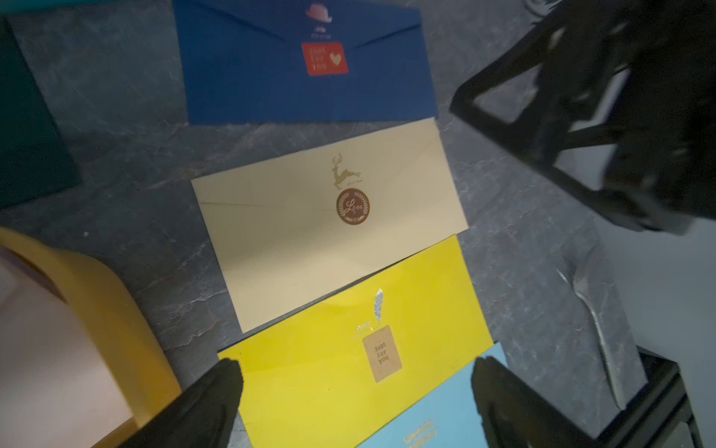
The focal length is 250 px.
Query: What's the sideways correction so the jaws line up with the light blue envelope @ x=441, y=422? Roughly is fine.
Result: 0.08 meters to the right
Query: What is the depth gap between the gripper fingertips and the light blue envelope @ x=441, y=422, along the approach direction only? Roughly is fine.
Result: 0.06 meters
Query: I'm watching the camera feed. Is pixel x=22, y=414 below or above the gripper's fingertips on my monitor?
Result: below
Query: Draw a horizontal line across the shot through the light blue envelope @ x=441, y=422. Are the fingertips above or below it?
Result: above
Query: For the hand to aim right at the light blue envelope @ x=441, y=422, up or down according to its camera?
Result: down
